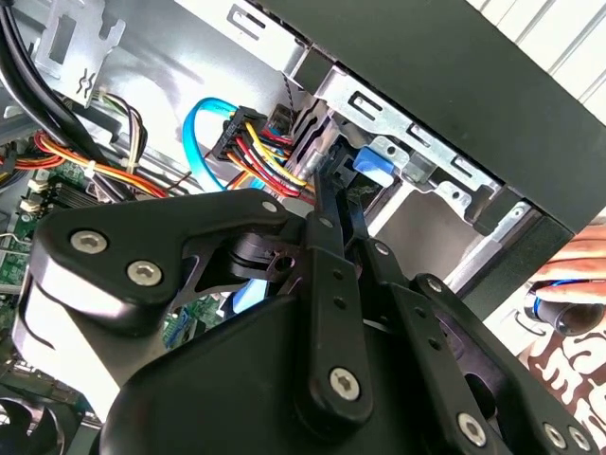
Depth of pixel (534,252) from the viewer?
A. 8.0 cm B. 2.1 cm C. 4.1 cm D. 15.7 cm

D.

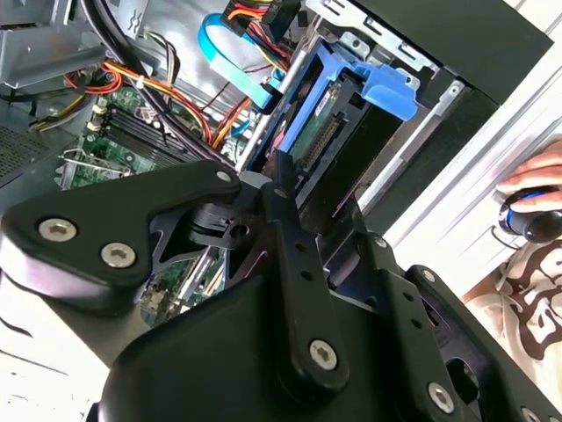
Depth of pixel (410,340) from the viewer?
A. 7.8 cm B. 15.6 cm

A.

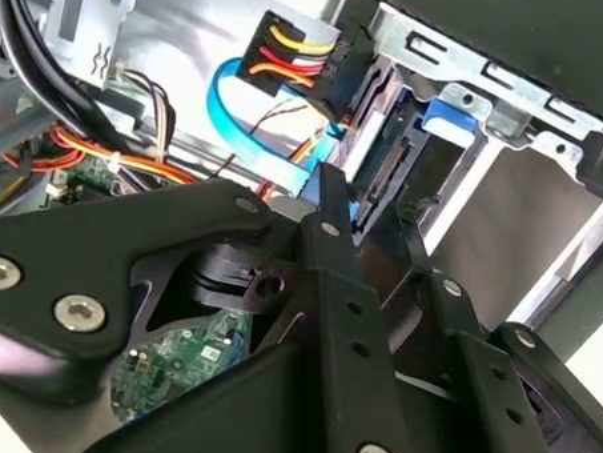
Depth of pixel (439,76) from the viewer?
A. 7.1 cm B. 15.5 cm C. 33.6 cm D. 73.0 cm

B.

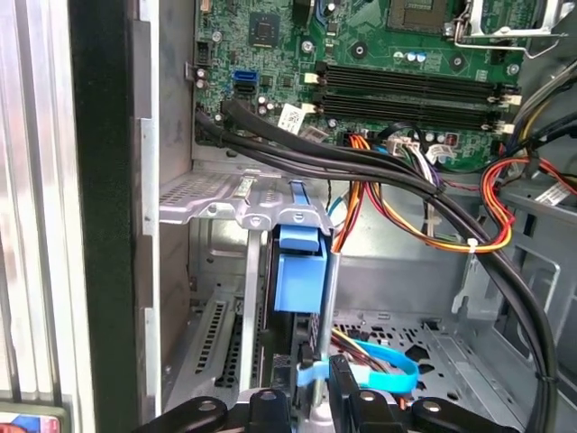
Depth of pixel (270,197) from the viewer?
A. 19.2 cm B. 41.5 cm

A.

